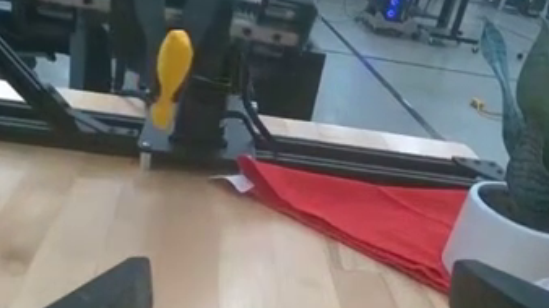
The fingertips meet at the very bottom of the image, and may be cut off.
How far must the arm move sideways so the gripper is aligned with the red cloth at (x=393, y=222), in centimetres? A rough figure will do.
14 centimeters right
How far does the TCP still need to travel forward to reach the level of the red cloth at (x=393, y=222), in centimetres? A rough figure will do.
39 centimeters
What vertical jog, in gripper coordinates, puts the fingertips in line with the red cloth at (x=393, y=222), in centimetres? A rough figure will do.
15 centimeters down
